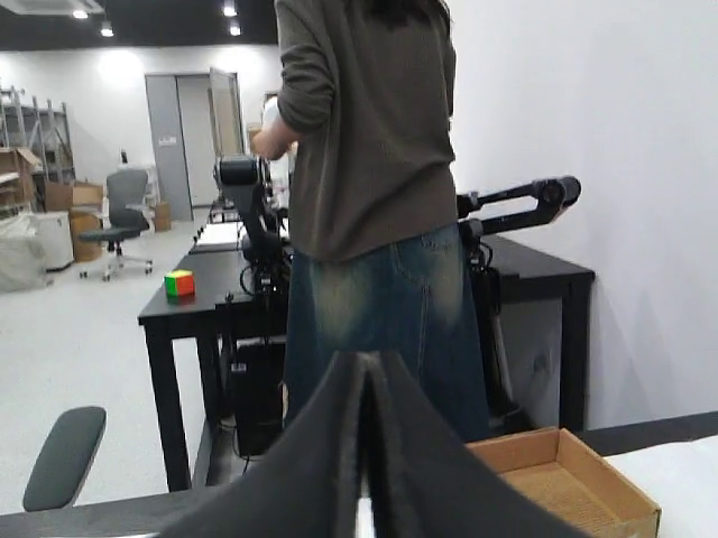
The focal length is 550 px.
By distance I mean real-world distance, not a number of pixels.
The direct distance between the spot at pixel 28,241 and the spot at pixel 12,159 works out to 0.95 m.
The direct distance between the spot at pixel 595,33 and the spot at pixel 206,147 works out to 5.14 m.
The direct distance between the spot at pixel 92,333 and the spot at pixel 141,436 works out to 1.47 m.
